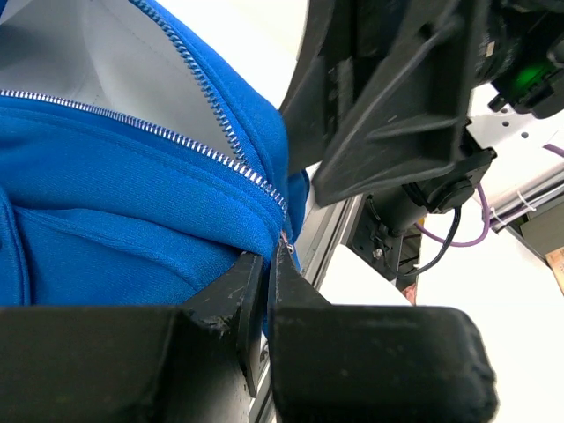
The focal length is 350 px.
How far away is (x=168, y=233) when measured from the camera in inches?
5.21

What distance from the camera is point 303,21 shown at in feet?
2.103

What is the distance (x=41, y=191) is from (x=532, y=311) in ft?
2.319

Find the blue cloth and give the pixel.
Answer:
[106,219]

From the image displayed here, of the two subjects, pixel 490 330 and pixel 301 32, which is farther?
pixel 301 32

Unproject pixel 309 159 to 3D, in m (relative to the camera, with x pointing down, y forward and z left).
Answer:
(-0.029, 0.183, -0.015)

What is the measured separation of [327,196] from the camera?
0.140 m

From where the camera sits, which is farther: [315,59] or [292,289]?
[315,59]

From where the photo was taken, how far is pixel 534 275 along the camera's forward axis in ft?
2.233

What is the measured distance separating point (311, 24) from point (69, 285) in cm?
16.4

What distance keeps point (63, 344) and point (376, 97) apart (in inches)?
5.18

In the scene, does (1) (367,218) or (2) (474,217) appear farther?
(2) (474,217)

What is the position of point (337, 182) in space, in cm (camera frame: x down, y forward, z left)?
(-1.3, 13.9, -2.2)

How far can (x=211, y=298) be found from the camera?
0.087 m

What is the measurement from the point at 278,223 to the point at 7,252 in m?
0.107

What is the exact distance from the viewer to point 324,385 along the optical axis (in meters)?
0.030

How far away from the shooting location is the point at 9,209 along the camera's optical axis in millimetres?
133

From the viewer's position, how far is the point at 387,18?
16.9cm
